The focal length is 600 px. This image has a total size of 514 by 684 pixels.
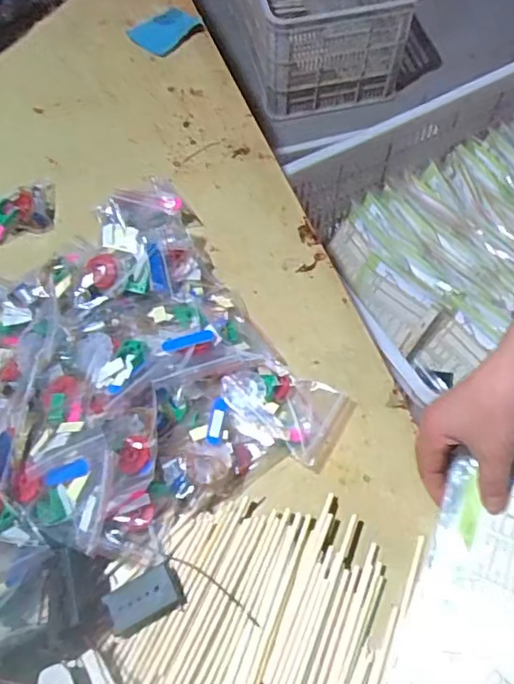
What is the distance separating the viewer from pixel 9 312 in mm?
598

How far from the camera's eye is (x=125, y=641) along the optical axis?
481 millimetres

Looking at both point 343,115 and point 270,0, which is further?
point 270,0

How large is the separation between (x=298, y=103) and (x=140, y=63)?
104.1 centimetres

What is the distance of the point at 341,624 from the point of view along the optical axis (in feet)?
1.590

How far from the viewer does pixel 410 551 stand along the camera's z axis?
51.7 centimetres

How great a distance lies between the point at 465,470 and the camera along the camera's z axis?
499 millimetres

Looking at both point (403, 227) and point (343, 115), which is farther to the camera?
point (343, 115)

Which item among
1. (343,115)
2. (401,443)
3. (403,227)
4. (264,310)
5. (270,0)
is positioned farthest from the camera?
(270,0)

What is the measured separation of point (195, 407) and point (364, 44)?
1.432 metres

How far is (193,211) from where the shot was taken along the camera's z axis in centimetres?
68.3

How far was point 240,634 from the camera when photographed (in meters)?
0.477

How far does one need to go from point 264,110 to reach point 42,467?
156.0 cm

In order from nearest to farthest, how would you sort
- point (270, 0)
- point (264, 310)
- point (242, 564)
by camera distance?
1. point (242, 564)
2. point (264, 310)
3. point (270, 0)

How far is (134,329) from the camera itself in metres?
0.573

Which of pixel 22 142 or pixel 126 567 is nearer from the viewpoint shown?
pixel 126 567

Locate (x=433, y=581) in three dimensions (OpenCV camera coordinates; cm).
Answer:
(14.3, 19.4, 48.9)

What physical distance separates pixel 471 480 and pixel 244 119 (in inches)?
20.06

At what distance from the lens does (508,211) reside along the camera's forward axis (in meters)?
0.928

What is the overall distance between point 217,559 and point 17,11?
75.2 centimetres

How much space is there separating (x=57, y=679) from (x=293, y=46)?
160.3cm

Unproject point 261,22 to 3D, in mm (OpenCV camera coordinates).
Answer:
(11, -834, 1544)

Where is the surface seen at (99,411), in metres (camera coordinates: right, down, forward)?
(-0.138, 0.061, 0.523)
